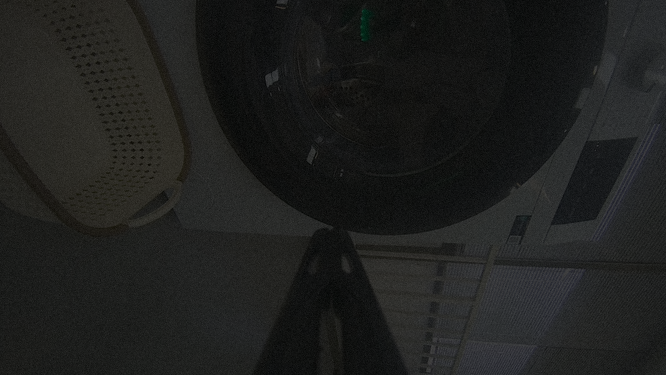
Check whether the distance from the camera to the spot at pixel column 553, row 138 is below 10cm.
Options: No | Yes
No

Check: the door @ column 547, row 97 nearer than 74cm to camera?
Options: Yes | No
Yes

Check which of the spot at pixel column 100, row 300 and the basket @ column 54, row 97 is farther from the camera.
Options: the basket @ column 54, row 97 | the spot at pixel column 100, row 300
the spot at pixel column 100, row 300

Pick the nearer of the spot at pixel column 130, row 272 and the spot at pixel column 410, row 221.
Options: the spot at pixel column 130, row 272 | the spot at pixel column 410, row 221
the spot at pixel column 410, row 221

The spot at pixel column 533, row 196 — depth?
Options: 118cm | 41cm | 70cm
41cm

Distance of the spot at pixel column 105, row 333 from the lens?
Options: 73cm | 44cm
44cm

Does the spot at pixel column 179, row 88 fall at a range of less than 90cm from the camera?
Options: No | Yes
Yes

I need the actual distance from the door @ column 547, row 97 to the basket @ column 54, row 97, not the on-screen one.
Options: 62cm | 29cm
62cm

